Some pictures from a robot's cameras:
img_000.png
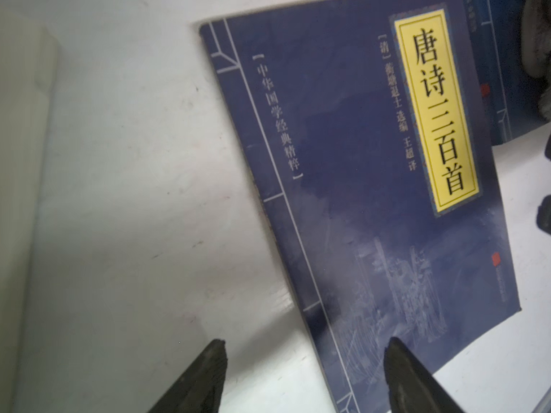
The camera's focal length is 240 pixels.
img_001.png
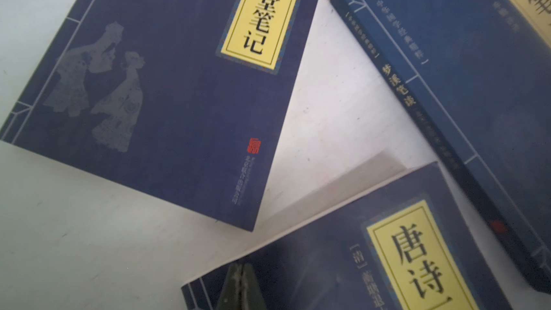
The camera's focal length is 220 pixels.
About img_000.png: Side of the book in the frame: right.
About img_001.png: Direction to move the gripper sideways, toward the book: left.
